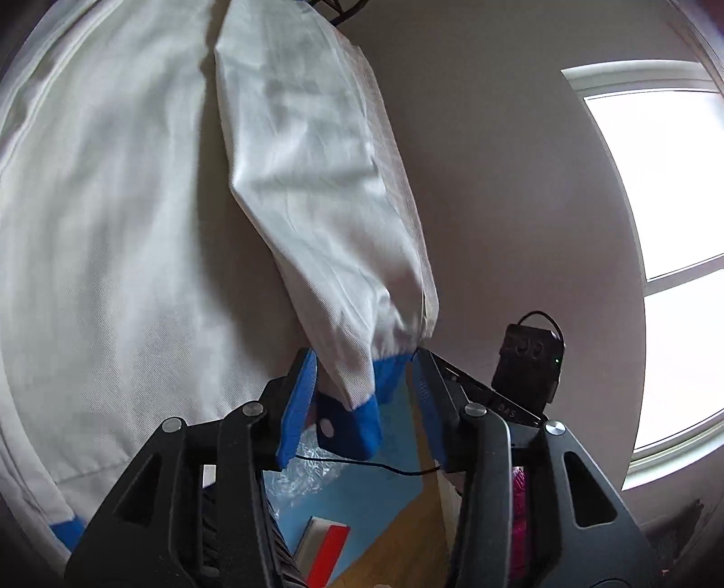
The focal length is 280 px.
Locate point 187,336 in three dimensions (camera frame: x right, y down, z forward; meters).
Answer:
(-0.083, 0.023, 0.115)

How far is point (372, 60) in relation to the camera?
1105 millimetres

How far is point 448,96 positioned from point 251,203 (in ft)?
3.858

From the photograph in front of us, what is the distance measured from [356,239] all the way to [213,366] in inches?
6.62

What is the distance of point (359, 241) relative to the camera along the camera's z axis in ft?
0.836

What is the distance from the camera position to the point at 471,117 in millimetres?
909

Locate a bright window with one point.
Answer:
(669, 225)

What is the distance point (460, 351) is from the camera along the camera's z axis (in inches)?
41.25

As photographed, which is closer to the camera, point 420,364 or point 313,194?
point 420,364

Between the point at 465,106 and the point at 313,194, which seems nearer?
the point at 313,194

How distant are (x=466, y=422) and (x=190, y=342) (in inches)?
4.81

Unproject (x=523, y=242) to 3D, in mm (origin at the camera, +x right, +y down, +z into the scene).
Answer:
(584, -171, 882)

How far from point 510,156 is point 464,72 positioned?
0.450 metres

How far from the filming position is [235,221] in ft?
0.511

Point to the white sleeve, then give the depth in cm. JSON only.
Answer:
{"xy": [316, 190], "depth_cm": 22.1}

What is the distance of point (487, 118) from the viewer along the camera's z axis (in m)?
0.876

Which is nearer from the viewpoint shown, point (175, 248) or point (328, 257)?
point (175, 248)

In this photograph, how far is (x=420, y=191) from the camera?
3.470 feet

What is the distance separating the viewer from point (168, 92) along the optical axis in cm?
10.9
